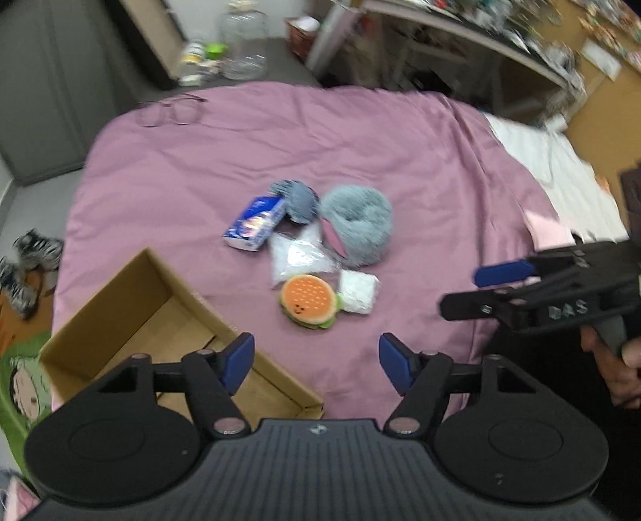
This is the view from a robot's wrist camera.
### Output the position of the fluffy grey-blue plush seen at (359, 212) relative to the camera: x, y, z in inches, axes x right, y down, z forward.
(1.8, -2.3, 12.7)

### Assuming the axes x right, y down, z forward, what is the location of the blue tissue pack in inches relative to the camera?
(-2.8, -1.8, 12.9)

